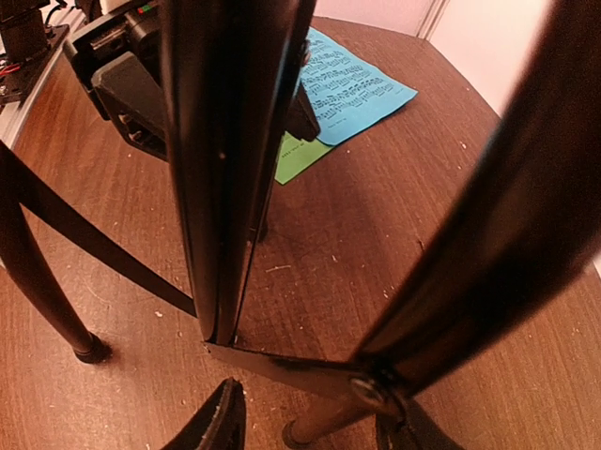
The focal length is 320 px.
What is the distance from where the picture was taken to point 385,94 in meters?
0.388

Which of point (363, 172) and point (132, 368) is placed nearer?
point (132, 368)

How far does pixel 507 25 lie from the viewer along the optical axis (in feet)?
1.447

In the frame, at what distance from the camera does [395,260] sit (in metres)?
0.251

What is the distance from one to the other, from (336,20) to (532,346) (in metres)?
0.614

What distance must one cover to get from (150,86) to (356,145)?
9.46 inches

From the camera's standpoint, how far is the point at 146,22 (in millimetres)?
105

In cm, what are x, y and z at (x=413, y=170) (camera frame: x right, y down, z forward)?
(11.4, -5.6, 32.0)

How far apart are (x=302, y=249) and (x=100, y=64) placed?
18.0 cm

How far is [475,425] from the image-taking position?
185mm

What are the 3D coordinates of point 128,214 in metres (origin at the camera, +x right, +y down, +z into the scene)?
(-0.133, -0.007, 0.215)

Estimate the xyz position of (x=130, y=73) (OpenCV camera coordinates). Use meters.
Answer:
(-0.069, -0.059, 0.103)

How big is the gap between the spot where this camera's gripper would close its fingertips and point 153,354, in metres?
0.124

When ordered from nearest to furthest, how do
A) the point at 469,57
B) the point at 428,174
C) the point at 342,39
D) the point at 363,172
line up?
the point at 363,172 < the point at 428,174 < the point at 342,39 < the point at 469,57

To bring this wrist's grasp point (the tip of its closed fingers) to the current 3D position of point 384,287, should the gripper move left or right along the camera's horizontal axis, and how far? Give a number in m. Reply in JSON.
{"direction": "right", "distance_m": 0.059}

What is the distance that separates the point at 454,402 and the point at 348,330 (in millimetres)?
103

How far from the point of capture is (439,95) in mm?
449

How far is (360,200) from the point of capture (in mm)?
278

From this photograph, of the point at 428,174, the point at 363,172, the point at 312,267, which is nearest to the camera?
the point at 312,267

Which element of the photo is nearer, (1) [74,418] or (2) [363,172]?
(1) [74,418]

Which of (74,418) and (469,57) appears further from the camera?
(469,57)

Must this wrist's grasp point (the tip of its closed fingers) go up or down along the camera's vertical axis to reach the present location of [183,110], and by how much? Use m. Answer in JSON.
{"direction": "up", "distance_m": 0.073}

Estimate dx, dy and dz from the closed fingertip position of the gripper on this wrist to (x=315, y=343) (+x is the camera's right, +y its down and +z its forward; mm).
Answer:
(5, 25, 107)

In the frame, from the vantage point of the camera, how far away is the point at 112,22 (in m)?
0.102

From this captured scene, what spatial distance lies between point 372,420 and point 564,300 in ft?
0.923

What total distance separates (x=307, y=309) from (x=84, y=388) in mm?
158

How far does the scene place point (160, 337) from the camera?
6.92 inches
